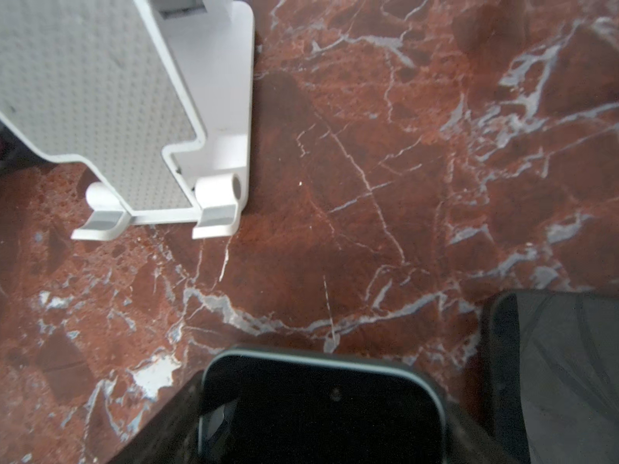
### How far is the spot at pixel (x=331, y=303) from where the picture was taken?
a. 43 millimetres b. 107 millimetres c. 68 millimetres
b

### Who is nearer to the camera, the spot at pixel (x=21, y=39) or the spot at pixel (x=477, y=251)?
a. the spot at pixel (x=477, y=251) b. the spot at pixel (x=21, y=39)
b

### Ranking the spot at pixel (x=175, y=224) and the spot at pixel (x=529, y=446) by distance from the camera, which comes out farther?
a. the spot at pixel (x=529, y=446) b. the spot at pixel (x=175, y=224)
b

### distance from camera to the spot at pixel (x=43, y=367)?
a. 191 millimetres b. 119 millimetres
b

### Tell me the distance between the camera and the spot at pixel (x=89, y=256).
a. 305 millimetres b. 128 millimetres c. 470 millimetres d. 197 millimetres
b

